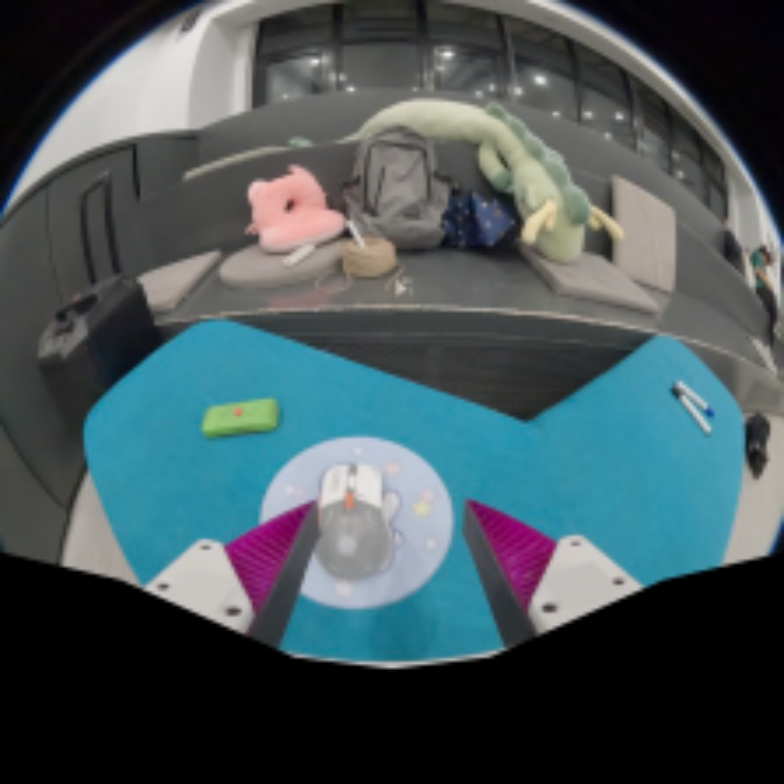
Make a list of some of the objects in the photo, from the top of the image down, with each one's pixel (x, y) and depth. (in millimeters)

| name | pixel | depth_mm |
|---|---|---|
| grey backpack | [397, 190] | 800 |
| pink plush neck pillow | [288, 211] | 893 |
| green dinosaur plush toy | [558, 215] | 685 |
| dark blue fabric bag | [467, 222] | 876 |
| brown woven basket | [379, 257] | 743 |
| grey seat cushion | [250, 267] | 774 |
| grey seat cushion | [596, 278] | 779 |
| grey seat cushion | [166, 288] | 730 |
| green case | [236, 418] | 365 |
| grey computer mouse | [355, 516] | 248 |

